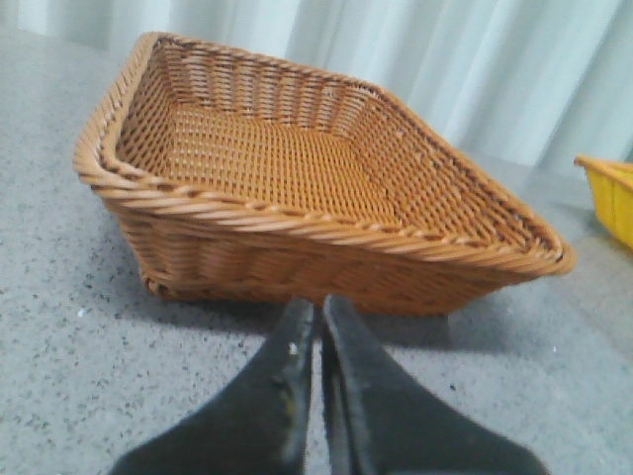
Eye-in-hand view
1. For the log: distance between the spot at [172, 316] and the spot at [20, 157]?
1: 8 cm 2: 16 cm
2
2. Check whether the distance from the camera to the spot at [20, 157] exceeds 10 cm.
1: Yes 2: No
1
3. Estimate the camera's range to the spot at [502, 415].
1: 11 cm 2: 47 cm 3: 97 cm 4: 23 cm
4
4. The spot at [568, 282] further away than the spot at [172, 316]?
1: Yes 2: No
1
